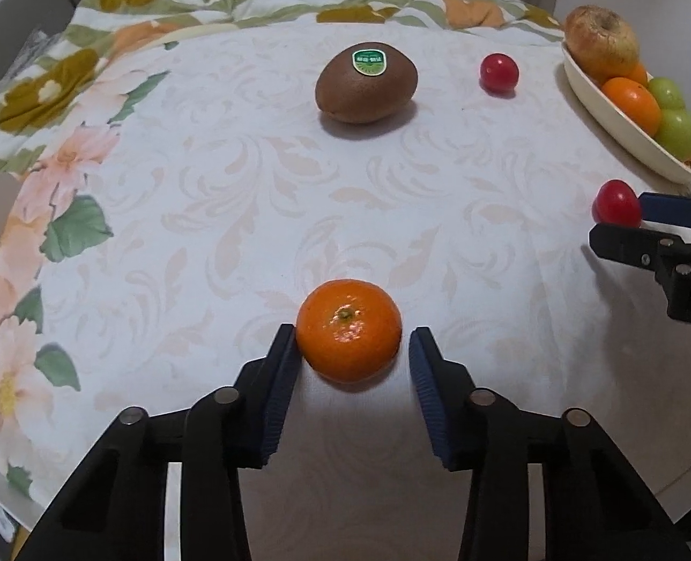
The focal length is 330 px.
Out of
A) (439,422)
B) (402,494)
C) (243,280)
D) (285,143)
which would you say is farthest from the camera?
(285,143)

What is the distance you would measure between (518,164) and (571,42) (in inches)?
5.96

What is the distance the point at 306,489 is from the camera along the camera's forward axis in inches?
4.16

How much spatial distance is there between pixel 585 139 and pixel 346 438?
0.253 meters

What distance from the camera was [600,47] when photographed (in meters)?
0.146

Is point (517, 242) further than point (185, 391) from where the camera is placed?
Yes

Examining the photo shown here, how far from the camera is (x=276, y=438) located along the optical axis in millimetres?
83

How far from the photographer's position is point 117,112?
0.193 m

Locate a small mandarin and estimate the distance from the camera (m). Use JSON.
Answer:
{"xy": [349, 338], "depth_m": 0.103}

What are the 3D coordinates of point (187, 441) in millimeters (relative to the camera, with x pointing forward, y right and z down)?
(62, -36, 37)

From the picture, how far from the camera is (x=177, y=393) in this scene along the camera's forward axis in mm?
120

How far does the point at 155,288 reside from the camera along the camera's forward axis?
0.137m

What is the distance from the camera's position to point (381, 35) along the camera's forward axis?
0.229m

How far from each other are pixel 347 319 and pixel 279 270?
50mm

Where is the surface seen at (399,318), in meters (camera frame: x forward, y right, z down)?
(0.114, 0.019, 0.013)

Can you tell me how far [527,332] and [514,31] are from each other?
884 mm

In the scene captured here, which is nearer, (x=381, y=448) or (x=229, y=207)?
(x=381, y=448)

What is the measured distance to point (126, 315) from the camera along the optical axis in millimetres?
132
